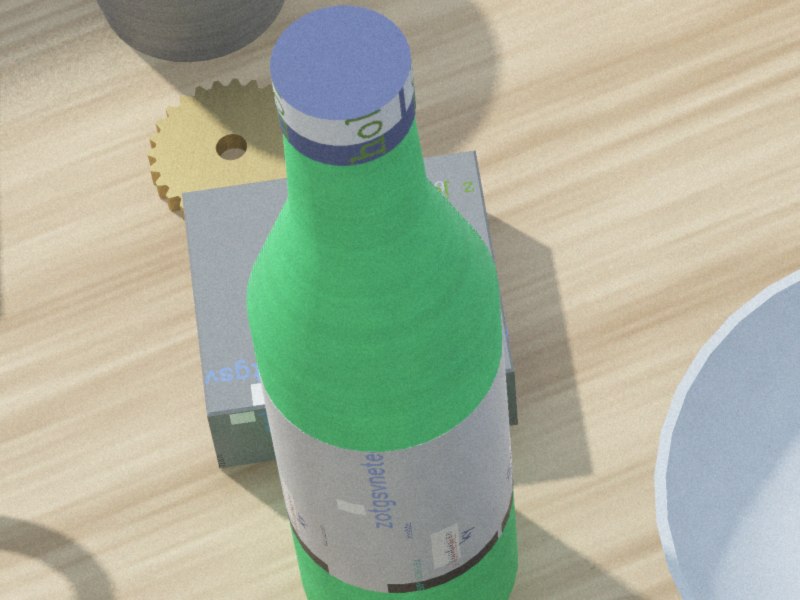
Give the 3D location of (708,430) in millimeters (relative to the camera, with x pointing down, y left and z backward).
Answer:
(35, -84, -847)

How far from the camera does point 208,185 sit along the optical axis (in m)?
0.918

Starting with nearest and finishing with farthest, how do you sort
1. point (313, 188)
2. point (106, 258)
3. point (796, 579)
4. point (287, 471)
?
point (313, 188), point (287, 471), point (796, 579), point (106, 258)

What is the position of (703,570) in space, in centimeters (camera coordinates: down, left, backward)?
(7.1, -8.0, -82.5)

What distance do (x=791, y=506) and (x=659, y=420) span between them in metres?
0.046

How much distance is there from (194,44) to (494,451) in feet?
0.715

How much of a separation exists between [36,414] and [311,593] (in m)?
0.105

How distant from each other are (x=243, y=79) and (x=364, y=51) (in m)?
0.287

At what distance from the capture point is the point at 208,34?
0.937 metres

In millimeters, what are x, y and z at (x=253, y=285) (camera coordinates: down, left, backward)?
(-3, 34, -736)

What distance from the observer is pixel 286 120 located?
0.664 m

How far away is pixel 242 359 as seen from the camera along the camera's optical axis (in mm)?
859

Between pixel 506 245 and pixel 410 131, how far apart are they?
0.777ft

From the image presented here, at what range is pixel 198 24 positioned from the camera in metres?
0.930

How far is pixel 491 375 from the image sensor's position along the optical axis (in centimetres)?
74.9

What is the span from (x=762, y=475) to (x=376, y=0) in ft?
0.672

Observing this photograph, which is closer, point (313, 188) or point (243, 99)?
point (313, 188)

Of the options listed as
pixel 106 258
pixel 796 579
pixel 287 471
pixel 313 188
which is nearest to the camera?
pixel 313 188

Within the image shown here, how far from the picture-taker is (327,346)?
71.6cm

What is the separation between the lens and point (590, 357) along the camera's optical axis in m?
0.888

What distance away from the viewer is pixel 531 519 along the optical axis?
862mm

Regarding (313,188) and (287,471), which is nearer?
(313,188)

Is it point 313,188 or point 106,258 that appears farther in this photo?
point 106,258
